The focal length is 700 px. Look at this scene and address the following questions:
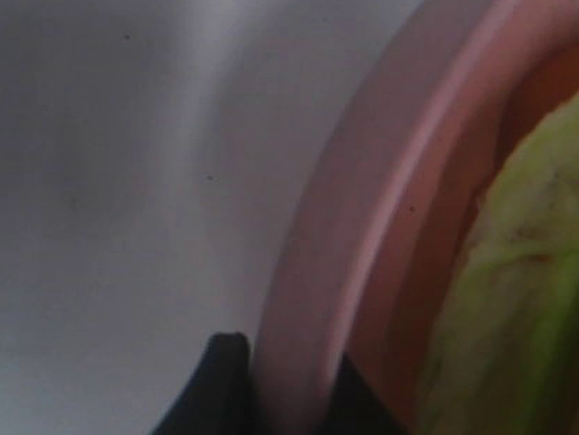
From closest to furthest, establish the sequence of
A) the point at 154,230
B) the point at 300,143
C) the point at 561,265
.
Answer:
the point at 561,265 < the point at 154,230 < the point at 300,143

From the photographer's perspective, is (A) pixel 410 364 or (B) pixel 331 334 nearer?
(B) pixel 331 334

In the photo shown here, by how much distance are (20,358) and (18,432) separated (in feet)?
0.066

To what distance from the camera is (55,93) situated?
0.173 metres

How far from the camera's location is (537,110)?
0.131 meters

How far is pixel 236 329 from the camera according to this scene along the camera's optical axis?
21.8 centimetres

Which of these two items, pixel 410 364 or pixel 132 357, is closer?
pixel 410 364

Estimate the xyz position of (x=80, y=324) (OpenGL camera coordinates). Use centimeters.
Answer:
(-5.6, -2.9, -18.8)

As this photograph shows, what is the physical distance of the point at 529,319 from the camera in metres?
0.127

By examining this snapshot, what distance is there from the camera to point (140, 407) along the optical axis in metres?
0.203

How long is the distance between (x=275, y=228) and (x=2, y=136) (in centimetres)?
8.7

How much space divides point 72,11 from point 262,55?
0.058 meters

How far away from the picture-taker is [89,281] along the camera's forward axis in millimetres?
187

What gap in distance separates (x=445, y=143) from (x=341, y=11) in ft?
0.348

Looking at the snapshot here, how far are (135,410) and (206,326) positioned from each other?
0.103ft

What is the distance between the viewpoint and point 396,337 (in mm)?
135

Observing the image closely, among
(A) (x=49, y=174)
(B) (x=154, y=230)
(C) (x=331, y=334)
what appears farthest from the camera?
(B) (x=154, y=230)

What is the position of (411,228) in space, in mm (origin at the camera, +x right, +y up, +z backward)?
(23, -2, -133)

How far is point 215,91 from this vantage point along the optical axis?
0.200m

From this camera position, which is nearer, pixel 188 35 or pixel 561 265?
pixel 561 265

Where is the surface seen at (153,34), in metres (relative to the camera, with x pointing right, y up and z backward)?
(-0.036, 0.049, -0.186)

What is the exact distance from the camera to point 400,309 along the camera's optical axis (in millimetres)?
134
